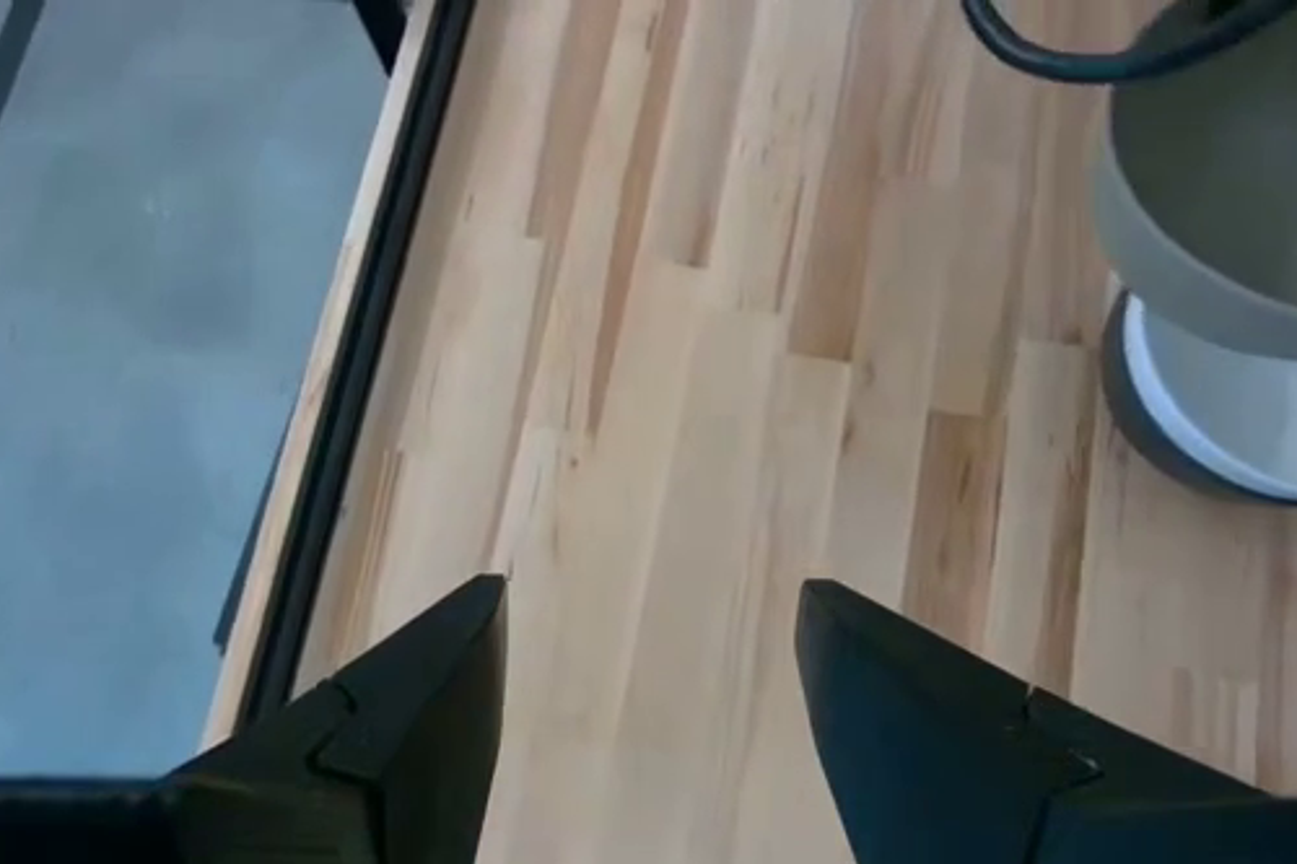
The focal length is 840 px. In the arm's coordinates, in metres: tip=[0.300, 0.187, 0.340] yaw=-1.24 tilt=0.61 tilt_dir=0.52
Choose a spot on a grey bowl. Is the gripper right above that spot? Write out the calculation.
Grey bowl: pixel (1290, 180)
Going straight down, the gripper lands at: (703, 673)
Error right in the image ≈ 0.218 m
Error up in the image ≈ 0.166 m
Image right, in the arm's axes = (cos(yaw), sin(yaw)) = (cos(-1.24), sin(-1.24)) = (0.325, -0.946)
Image up, in the arm's axes = (-sin(yaw), cos(yaw)) = (0.946, 0.325)
Move = error right × image right + error up × image up = 0.218 × (0.325, -0.946) + 0.166 × (0.946, 0.325) = (0.228, -0.152) m
New position = tip + move = (0.300, 0.187) + (0.228, -0.152) = (0.528, 0.035) m
Length of the move = √(0.228² + (-0.152)²) = 0.274 m
Lined up (within 0.02 m)? 0.274 ≥ 0.02, so no
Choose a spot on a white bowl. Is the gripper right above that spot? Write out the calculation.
White bowl: pixel (1259, 426)
Going straight down, the gripper lands at: (703, 673)
Error right in the image ≈ 0.263 m
Error up in the image ≈ 0.107 m
Image right, in the arm's axes = (cos(yaw), sin(yaw)) = (cos(-1.24), sin(-1.24)) = (0.325, -0.946)
Image up, in the arm's axes = (-sin(yaw), cos(yaw)) = (0.946, 0.325)
Move = error right × image right + error up × image up = 0.263 × (0.325, -0.946) + 0.107 × (0.946, 0.325) = (0.187, -0.214) m
New position = tip + move = (0.300, 0.187) + (0.187, -0.214) = (0.487, -0.027) m
Length of the move = √(0.187² + (-0.214)²) = 0.284 m
Lined up (within 0.02 m)? 0.284 ≥ 0.02, so no
